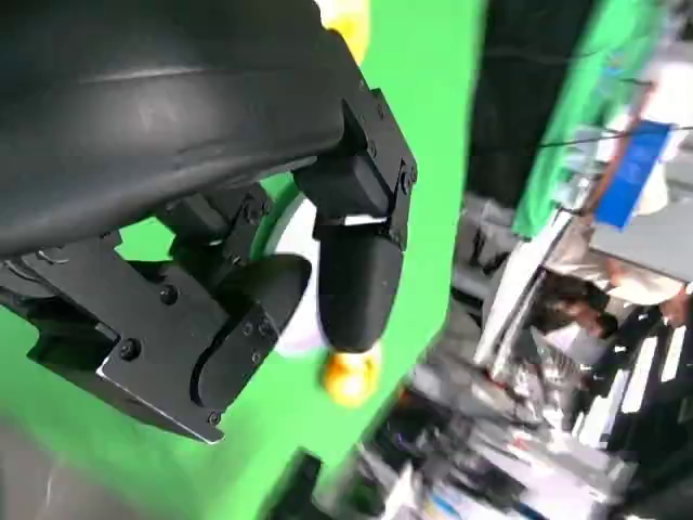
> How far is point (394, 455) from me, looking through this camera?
roughly 2.85 metres
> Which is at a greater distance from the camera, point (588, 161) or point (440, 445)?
point (440, 445)
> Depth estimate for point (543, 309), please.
roughly 2.88 metres
